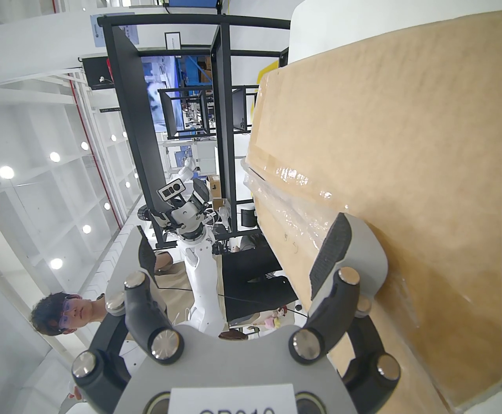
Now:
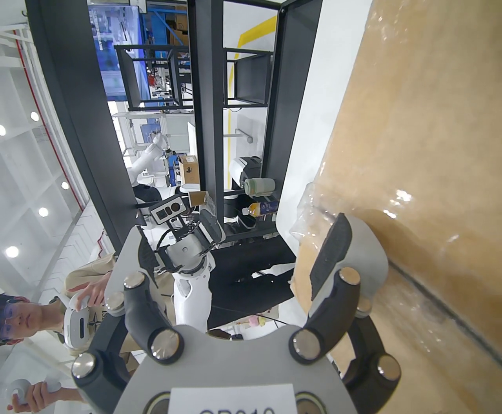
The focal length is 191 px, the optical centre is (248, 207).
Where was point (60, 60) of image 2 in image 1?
[131, 106]
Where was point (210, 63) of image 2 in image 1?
[224, 103]
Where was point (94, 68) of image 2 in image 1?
[147, 109]
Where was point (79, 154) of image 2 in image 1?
[139, 164]
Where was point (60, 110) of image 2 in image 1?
[130, 137]
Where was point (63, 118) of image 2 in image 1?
[132, 141]
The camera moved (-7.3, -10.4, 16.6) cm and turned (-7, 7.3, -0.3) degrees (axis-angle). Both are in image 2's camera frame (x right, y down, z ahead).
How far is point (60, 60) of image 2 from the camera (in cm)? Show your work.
Same point in image 1: (131, 106)
Lens distortion: too large to triangulate
Depth: about 34.6 cm
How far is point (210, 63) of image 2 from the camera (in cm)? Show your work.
Same point in image 1: (224, 103)
Lens distortion: too large to triangulate
Depth: about 43.3 cm
